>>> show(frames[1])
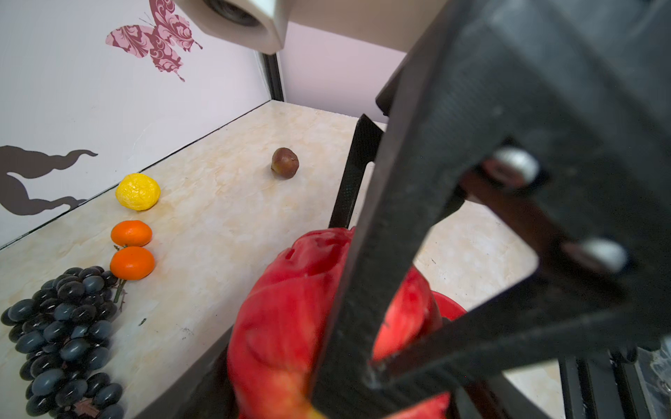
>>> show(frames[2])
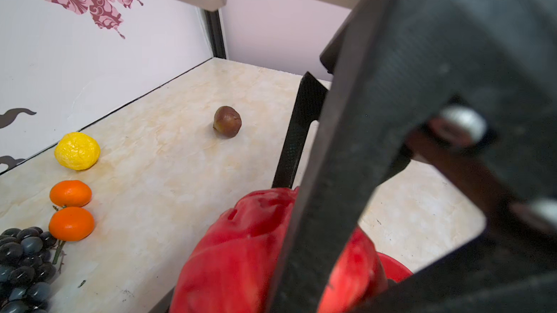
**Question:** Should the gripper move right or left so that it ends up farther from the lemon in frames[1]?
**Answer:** right

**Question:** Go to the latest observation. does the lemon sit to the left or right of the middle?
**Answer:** left

